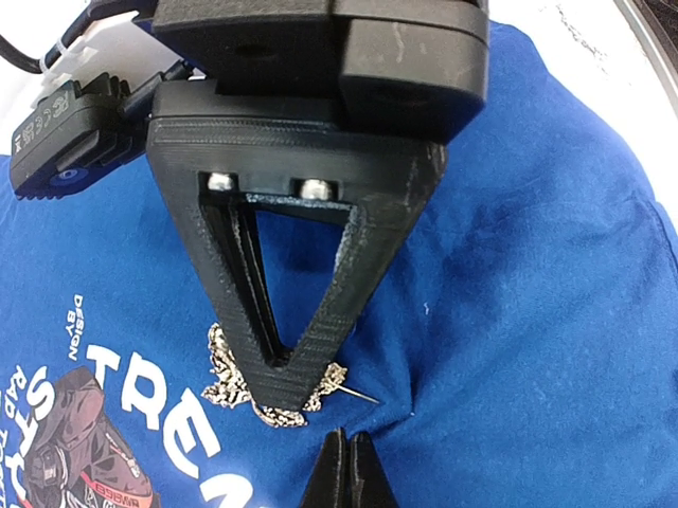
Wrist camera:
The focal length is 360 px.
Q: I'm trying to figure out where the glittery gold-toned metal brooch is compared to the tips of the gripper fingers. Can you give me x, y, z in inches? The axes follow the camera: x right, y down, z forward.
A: (-1.8, -0.1, 1.4)
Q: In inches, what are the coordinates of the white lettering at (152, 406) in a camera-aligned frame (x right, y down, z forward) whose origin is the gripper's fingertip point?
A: (-3.4, 0.5, 1.6)
